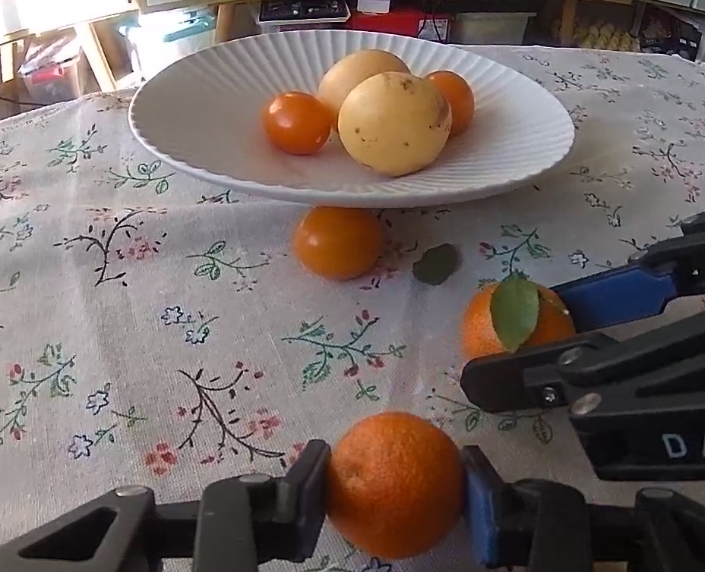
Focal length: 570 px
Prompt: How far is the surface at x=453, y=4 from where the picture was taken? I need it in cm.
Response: 112.6 cm

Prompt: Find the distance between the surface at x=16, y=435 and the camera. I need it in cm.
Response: 16.8 cm

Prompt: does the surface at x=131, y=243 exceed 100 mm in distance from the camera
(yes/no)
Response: yes

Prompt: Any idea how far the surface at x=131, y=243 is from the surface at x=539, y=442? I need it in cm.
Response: 18.4 cm

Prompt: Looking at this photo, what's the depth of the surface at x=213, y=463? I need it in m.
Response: 0.167 m

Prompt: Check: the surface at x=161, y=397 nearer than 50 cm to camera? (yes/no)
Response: yes

